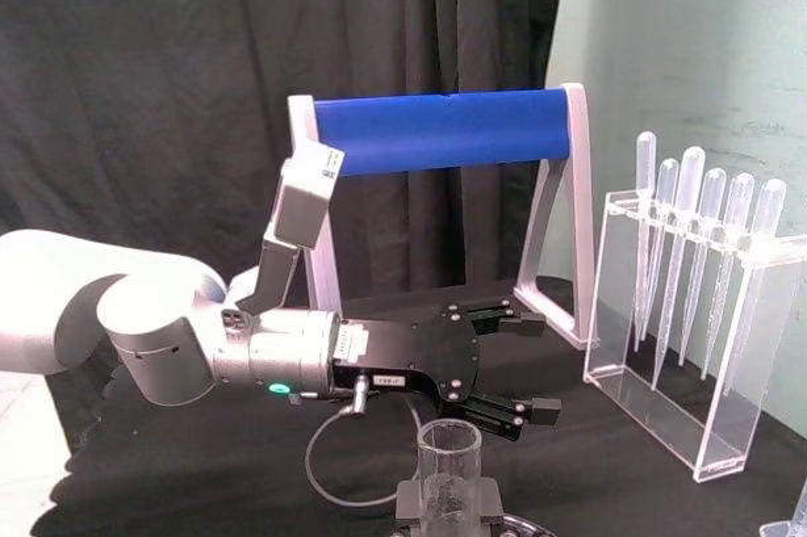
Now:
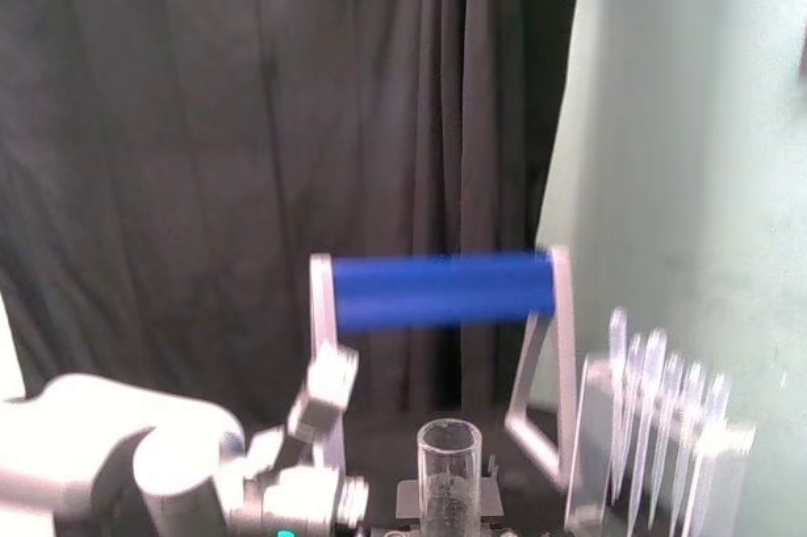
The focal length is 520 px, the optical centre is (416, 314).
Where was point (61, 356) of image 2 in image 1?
hidden
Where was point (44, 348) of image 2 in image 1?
hidden
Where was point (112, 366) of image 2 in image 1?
hidden
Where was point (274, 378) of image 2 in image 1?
hidden
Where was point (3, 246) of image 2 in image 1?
out of view
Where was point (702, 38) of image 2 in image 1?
out of view
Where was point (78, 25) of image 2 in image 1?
out of view
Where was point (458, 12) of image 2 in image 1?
out of view
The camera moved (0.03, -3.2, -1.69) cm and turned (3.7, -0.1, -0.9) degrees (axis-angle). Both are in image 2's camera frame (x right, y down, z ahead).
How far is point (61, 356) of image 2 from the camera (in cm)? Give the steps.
Match in image 1: hidden, so can't triangulate
Estimated depth ≈ 107.2 cm
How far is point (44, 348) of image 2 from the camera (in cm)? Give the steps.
Match in image 1: hidden, so can't triangulate
Estimated depth ≈ 106.1 cm
